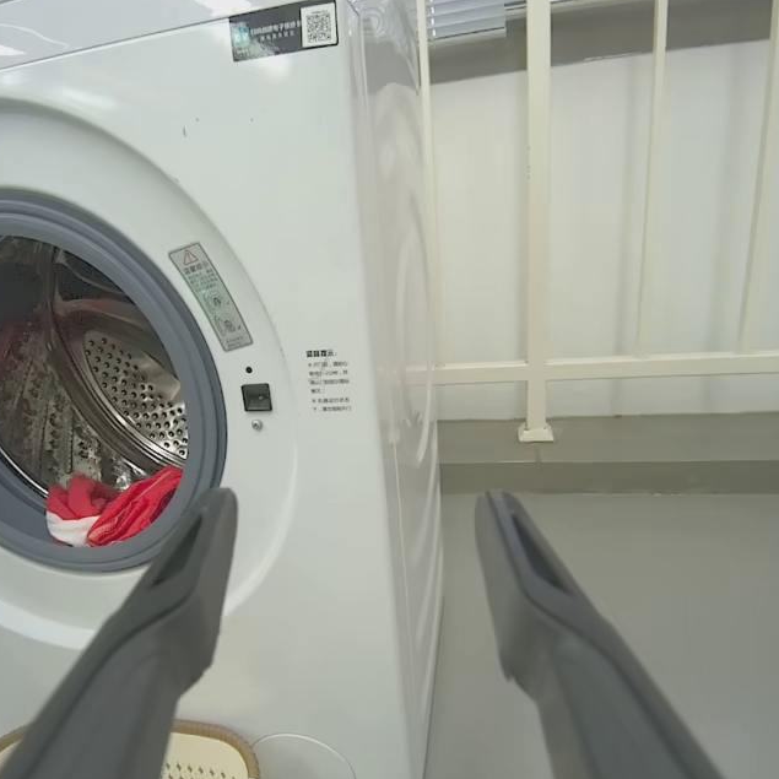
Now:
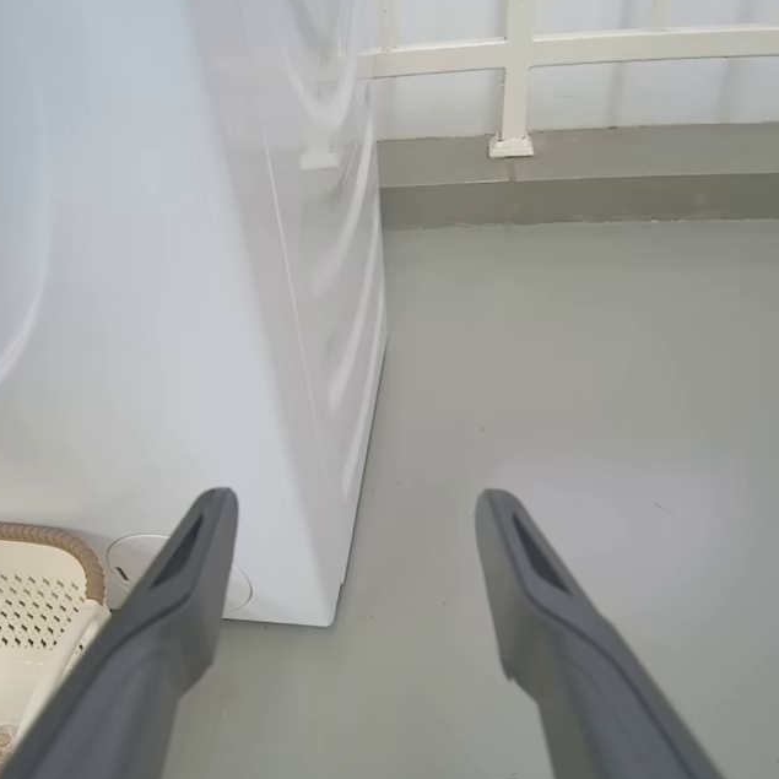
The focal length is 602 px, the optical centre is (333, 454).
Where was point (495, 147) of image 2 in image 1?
[522, 434]
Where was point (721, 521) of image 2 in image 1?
[730, 749]
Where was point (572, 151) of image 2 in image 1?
[585, 438]
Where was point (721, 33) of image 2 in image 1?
[693, 359]
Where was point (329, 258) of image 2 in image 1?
[418, 540]
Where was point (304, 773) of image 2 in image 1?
out of view
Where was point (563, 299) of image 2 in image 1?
[588, 557]
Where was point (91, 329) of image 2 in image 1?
[288, 589]
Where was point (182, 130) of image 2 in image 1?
[366, 496]
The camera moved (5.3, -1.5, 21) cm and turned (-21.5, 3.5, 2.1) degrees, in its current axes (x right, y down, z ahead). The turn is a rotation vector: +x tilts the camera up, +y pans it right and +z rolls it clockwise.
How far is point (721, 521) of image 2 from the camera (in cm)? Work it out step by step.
Match in image 1: (730, 749)
Lens distortion: too large to triangulate
Depth by eye ~ 54.1 cm
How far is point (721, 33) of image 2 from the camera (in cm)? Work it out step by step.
Match in image 1: (693, 359)
Lens distortion: too large to triangulate
Depth by eye ~ 91.5 cm
